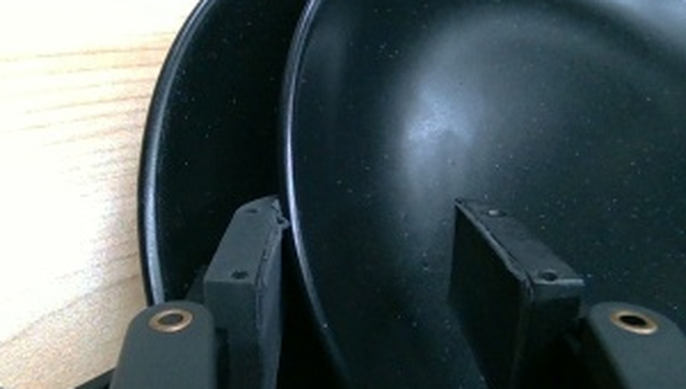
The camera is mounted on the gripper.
<question>Along the viewing direction, how far away is the top plate at (549, 129)?</question>
<answer>Close to 7.1 inches.</answer>
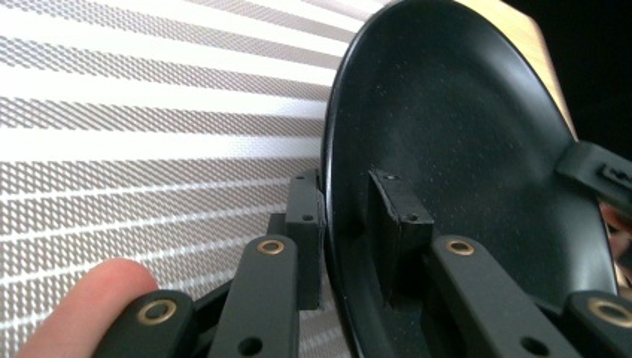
<question>Along the viewing direction, how far away is the surface at (425, 275)?</question>
<answer>Close to 3.0 inches.</answer>
